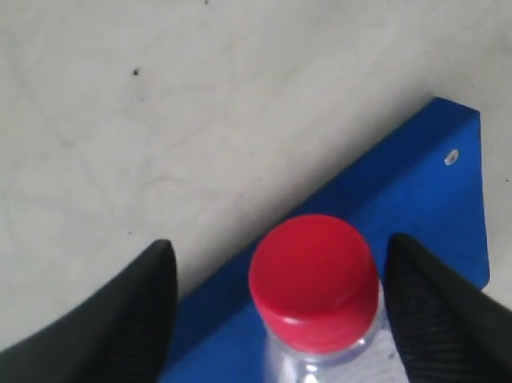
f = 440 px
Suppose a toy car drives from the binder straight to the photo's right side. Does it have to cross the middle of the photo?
no

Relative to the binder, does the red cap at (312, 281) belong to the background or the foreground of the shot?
the foreground

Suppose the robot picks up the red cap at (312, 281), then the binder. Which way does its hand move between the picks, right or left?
right

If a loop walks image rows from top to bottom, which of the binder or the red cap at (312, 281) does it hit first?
the binder

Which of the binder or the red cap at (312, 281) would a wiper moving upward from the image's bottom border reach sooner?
the red cap

